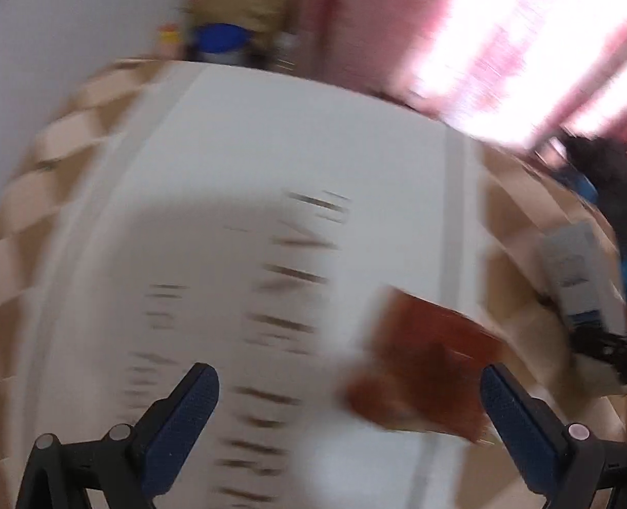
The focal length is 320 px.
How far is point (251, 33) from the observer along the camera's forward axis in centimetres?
69.0

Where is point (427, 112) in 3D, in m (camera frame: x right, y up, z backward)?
(0.339, 0.445, -0.859)

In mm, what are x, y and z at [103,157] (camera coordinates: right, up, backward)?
(-156, 72, -187)

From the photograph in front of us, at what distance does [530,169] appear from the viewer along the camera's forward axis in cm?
23.4

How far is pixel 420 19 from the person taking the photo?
56.9 cm

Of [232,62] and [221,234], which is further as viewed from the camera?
[232,62]

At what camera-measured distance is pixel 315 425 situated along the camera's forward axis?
0.140m

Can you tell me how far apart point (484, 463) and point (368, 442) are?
0.254ft

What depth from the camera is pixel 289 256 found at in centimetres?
17.4

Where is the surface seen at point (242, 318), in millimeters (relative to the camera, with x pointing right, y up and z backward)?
(-37, -32, -158)

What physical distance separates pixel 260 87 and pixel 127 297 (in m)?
0.182

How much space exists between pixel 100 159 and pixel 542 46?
2.727 feet

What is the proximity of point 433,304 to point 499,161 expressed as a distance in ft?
0.532

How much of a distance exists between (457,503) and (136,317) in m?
0.210

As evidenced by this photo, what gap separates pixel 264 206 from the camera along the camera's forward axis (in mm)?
184

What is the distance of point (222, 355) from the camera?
0.490ft

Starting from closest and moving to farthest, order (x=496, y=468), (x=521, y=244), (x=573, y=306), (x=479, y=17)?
(x=496, y=468) < (x=573, y=306) < (x=521, y=244) < (x=479, y=17)

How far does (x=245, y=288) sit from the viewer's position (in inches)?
6.46

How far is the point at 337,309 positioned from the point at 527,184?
204 millimetres

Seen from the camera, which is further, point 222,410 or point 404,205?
point 404,205

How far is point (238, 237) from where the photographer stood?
17.5 centimetres

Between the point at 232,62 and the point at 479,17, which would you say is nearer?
the point at 479,17

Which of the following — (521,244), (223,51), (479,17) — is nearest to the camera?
(521,244)
